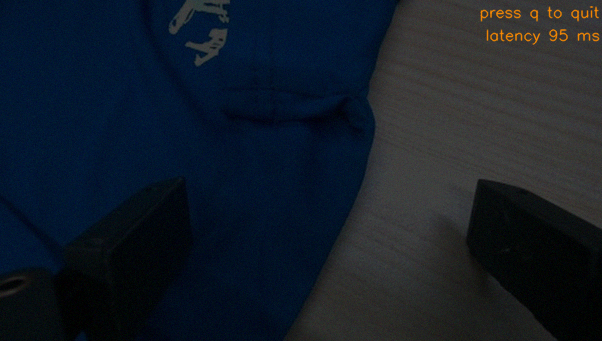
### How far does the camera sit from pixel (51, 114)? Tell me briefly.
Around 0.121 meters.

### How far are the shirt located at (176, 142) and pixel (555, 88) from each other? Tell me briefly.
Just about 0.152 meters.

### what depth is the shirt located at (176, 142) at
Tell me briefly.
I'd say 0.103 meters.

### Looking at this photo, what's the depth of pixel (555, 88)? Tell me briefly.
0.128 meters, roughly.

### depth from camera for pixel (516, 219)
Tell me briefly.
It's roughly 0.069 meters from the lens.

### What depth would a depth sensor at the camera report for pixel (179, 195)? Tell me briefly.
Around 0.078 meters.

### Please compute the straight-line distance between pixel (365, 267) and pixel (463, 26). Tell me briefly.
~0.126 meters

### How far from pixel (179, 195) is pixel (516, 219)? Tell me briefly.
Best guess: 0.080 meters.

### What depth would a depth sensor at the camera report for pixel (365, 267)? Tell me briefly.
I'd estimate 0.095 meters.

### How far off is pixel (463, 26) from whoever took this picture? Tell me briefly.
The camera is 0.147 meters from pixel (463, 26).

